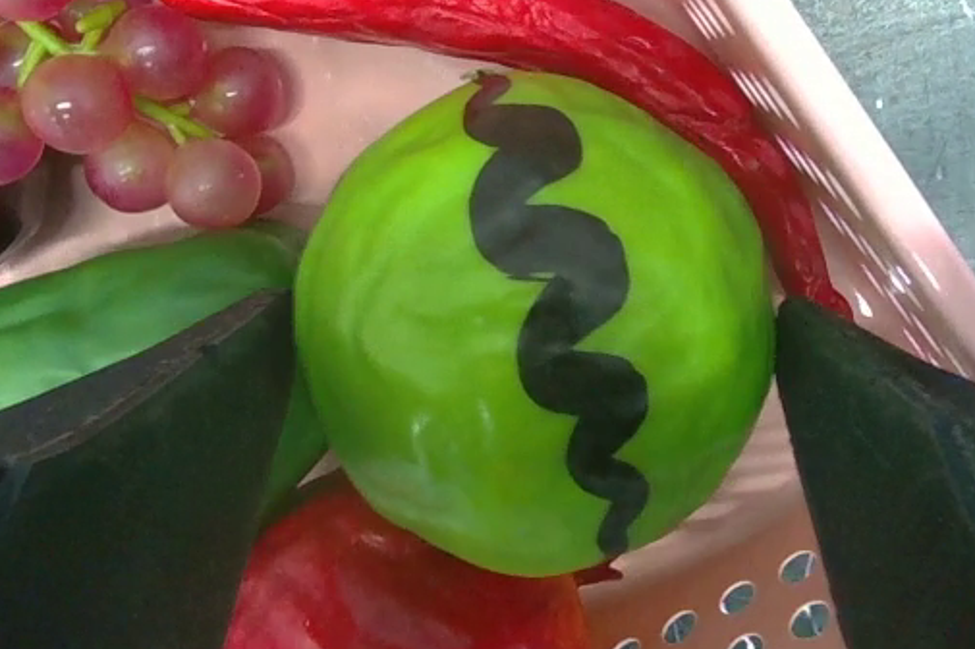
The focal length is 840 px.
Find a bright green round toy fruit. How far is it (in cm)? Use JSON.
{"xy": [539, 327], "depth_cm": 10.9}
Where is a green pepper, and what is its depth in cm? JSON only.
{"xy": [39, 333], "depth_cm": 14.8}
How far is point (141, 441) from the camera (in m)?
0.092
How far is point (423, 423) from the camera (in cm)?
11.2
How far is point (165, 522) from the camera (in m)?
0.098
